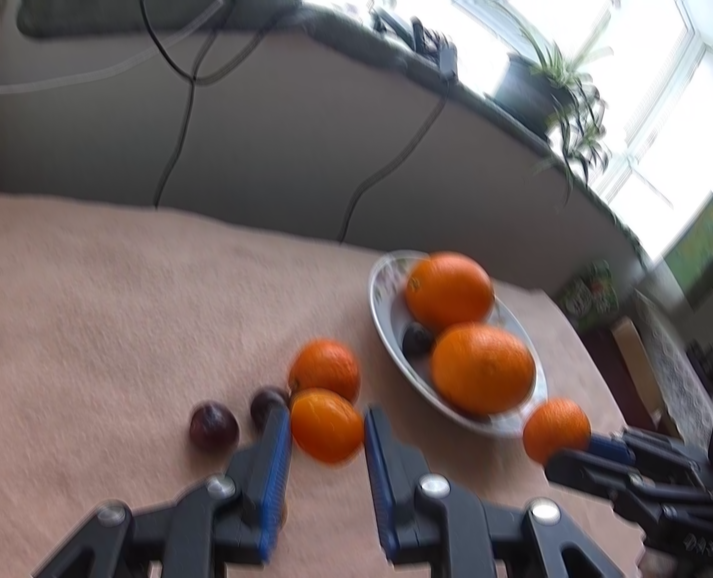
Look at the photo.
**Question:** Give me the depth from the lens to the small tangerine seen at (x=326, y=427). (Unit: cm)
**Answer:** 11.4 centimeters

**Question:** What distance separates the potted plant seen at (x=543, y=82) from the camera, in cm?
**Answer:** 48.2 centimeters

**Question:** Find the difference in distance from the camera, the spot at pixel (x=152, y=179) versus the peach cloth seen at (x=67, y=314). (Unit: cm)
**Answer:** 20.0 centimeters

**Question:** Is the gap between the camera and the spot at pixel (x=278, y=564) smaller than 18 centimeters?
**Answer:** yes

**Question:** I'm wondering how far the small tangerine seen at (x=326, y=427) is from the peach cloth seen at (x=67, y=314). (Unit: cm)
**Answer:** 16.1 centimeters

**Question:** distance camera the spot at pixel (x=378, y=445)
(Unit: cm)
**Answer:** 9.6 centimeters

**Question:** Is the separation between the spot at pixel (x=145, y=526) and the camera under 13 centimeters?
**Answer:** yes

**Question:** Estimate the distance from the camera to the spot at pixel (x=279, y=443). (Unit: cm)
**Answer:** 9.5 centimeters

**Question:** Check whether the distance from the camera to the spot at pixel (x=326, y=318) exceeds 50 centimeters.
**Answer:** no

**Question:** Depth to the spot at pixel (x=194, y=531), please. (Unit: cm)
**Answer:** 5.7 centimeters

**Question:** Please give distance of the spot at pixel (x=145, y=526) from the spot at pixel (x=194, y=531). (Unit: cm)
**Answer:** 1.6 centimeters

